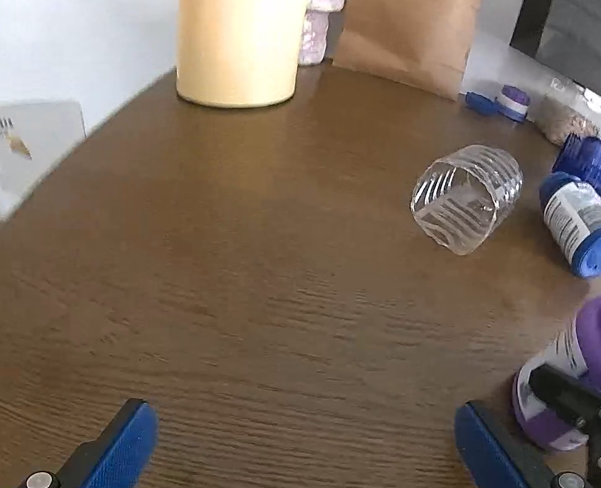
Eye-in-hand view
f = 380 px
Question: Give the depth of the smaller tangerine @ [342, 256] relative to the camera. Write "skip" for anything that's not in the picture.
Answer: skip

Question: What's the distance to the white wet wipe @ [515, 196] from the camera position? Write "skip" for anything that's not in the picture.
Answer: skip

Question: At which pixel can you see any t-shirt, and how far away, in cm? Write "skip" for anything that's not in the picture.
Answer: skip

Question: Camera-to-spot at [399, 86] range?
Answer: 56.4 cm

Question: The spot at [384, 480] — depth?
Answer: 15.0 cm

